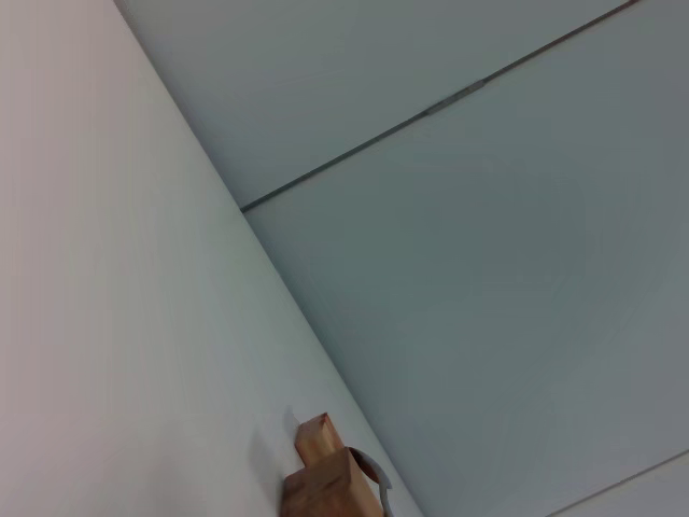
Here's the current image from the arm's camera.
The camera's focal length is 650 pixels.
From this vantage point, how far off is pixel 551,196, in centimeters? 51.8
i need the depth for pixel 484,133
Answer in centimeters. 49.5
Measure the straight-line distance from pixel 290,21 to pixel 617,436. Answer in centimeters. 46.0
